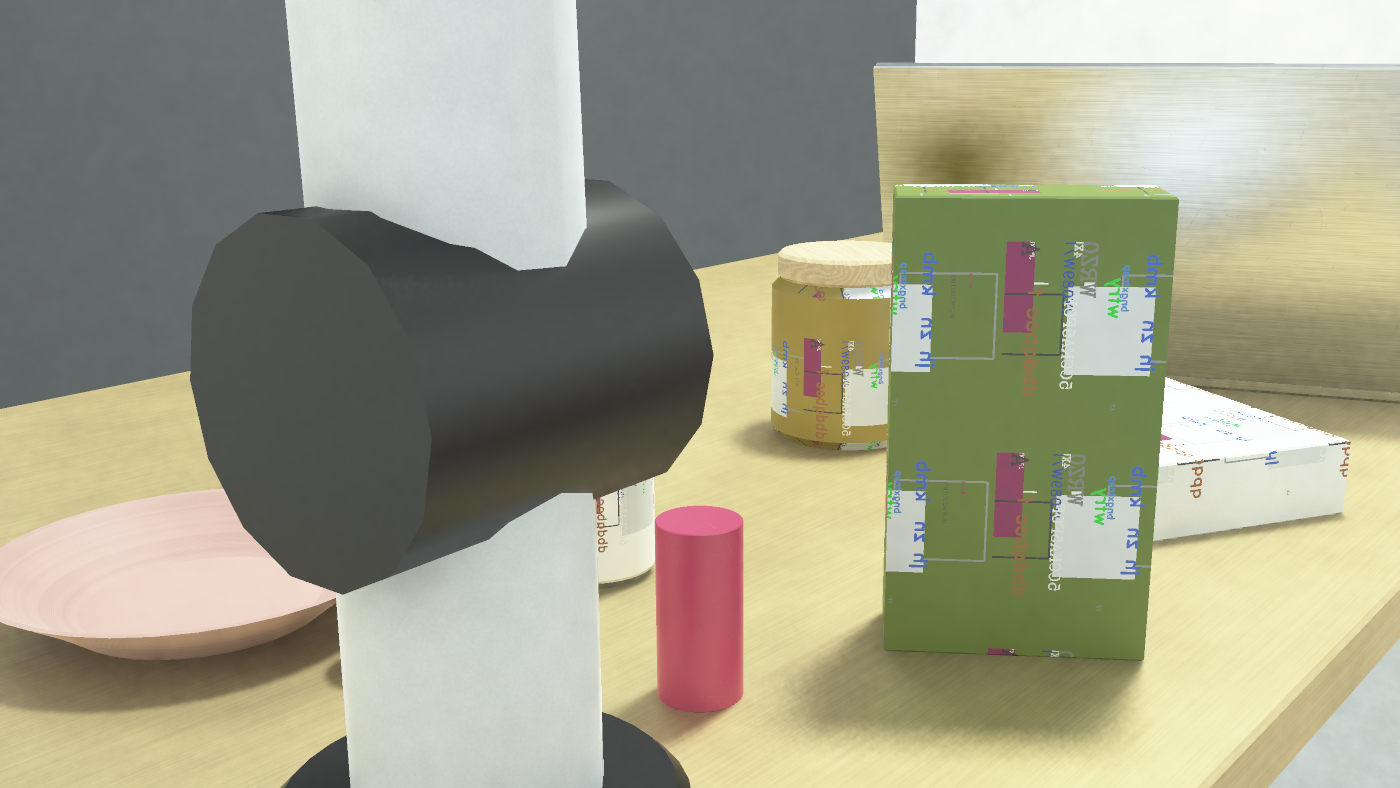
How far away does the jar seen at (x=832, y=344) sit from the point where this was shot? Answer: 77.9 cm.
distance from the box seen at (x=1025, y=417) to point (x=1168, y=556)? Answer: 16.7 cm.
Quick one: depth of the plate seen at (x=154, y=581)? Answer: 60.5 cm.
